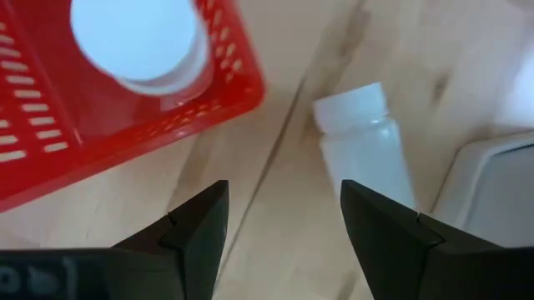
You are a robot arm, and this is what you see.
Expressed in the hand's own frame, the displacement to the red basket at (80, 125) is 111 millimetres left, 16 millimetres up and 46 millimetres forward.
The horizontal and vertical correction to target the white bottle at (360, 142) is 35 millimetres right and 13 millimetres up.
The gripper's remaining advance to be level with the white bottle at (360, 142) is 27 millimetres.
